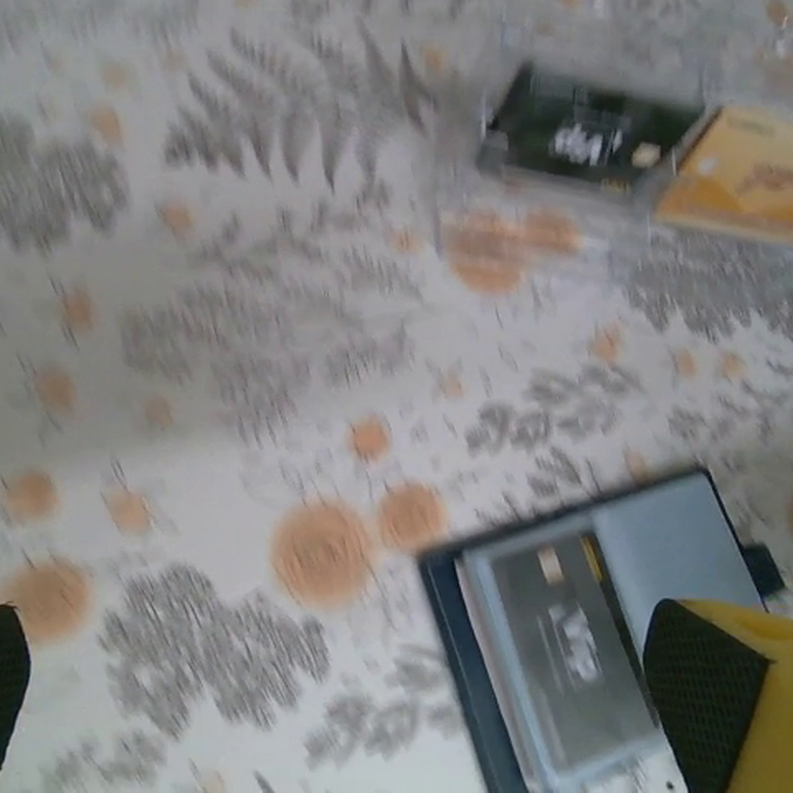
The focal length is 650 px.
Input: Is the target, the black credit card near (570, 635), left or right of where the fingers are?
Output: Right.
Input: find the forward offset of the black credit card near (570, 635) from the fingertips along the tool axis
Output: Around 126 millimetres.
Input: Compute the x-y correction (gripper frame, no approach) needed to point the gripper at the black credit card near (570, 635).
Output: Right 101 millimetres, down 132 millimetres.
